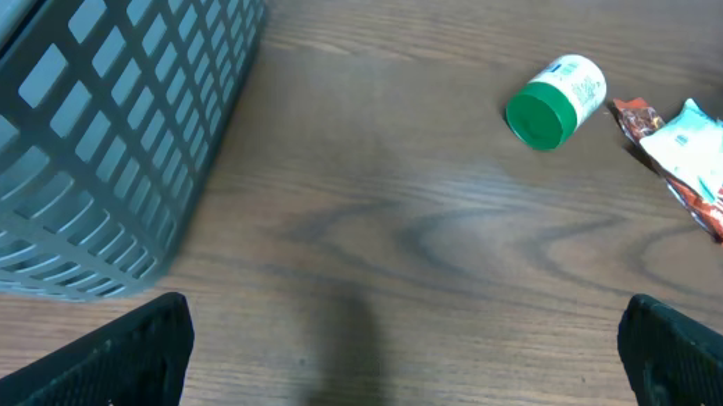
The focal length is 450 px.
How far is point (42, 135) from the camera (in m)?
0.187
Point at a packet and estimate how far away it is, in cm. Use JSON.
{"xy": [697, 150], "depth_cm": 44.1}
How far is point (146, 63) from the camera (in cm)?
25.8
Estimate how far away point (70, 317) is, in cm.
35.0
